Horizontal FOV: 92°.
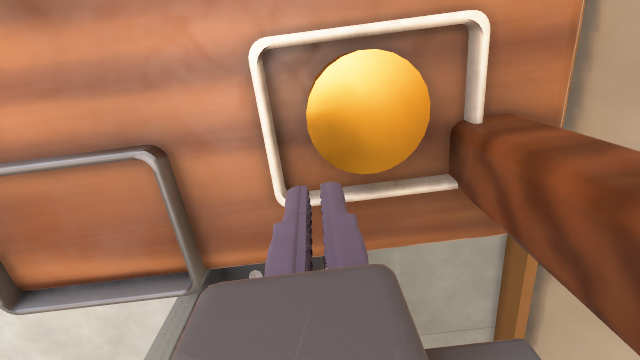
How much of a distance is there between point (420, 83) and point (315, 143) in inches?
2.68

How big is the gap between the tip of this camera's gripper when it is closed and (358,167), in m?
0.04

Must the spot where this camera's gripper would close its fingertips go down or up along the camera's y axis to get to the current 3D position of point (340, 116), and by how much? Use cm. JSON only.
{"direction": "up", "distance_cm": 4.6}

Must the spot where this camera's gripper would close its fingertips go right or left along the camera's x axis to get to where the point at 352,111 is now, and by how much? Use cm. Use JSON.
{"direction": "right", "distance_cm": 2.1}

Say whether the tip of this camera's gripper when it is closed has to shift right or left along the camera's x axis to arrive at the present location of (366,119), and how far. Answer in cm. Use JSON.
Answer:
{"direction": "right", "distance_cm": 2.9}

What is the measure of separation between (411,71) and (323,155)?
0.07 metres

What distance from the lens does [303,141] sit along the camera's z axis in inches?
8.35

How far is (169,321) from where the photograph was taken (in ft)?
2.23

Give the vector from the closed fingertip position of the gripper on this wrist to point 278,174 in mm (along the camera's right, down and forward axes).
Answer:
(-25, -13, 37)

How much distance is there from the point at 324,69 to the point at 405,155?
0.230 feet

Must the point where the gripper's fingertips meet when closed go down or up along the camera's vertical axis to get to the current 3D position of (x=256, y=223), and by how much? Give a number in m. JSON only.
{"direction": "down", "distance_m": 0.023}

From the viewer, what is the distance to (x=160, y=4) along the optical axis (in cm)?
17.9

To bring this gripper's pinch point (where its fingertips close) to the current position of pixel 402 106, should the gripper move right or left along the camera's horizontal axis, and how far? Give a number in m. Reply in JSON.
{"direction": "right", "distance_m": 0.050}

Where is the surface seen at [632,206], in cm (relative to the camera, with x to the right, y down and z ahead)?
(9.7, 0.8, 9.6)

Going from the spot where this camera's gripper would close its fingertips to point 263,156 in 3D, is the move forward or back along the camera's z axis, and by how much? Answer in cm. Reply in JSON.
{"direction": "forward", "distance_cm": 4.7}

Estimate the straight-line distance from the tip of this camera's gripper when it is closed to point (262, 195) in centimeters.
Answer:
7.1

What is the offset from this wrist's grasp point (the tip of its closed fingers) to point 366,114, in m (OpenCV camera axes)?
(0.029, -0.048, 0.010)

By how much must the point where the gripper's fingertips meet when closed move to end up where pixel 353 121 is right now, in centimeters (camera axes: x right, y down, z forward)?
(2.2, -4.4, 1.1)

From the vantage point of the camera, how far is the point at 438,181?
0.705 ft

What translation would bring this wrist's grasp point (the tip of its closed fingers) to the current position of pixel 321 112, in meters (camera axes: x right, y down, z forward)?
(0.003, -0.048, 0.009)
